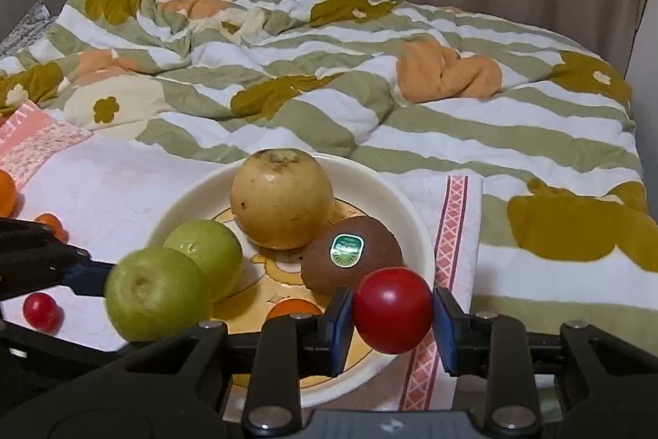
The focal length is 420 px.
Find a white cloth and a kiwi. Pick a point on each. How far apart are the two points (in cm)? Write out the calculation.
White cloth: pixel (107, 185), depth: about 33.8 cm
Kiwi: pixel (352, 260), depth: about 24.0 cm
Offset in the image plane: about 25.8 cm
Depth offset = 33.8 - 24.0 = 9.8 cm
Straight-line distance = sqrt(offset in the image plane^2 + depth offset^2) = sqrt(25.8^2 + 9.8^2) = 27.6 cm
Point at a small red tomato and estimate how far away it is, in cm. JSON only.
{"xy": [41, 311], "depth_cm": 21.8}
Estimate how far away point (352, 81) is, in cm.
73.8
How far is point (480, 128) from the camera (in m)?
0.723
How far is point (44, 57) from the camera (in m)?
0.845
